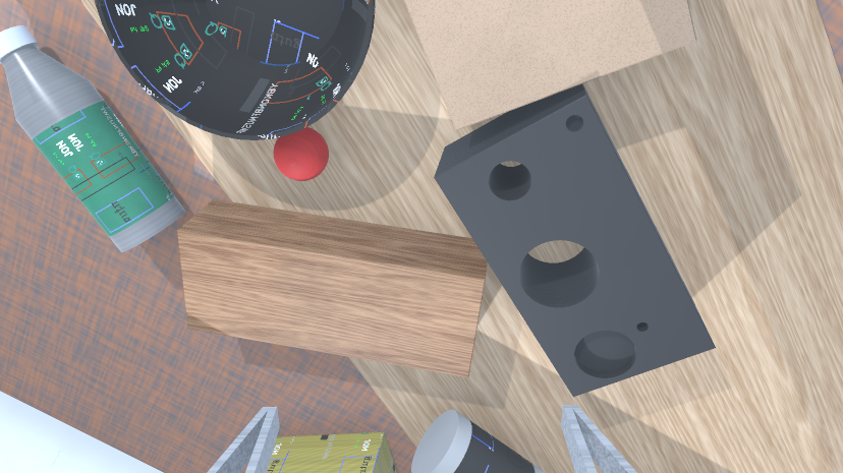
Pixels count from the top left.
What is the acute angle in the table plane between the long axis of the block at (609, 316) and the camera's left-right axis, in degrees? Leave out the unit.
58

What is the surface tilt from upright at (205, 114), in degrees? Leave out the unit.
12

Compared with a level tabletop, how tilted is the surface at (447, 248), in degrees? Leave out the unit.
90

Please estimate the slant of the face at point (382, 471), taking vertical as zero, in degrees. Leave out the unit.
0

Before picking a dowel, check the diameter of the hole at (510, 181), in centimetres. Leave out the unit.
2.7

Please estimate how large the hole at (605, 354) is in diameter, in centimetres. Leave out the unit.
4.2

